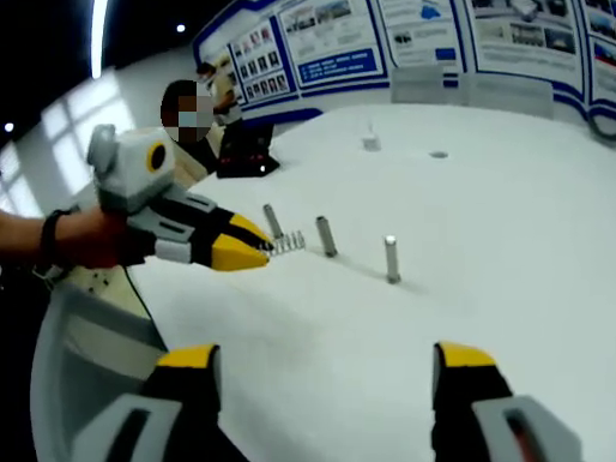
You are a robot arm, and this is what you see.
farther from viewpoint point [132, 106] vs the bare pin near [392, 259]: point [132, 106]
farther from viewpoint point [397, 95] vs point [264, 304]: point [397, 95]
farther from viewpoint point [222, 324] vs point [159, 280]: point [159, 280]
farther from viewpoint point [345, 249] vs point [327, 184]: point [327, 184]
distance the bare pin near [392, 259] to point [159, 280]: 0.390 m
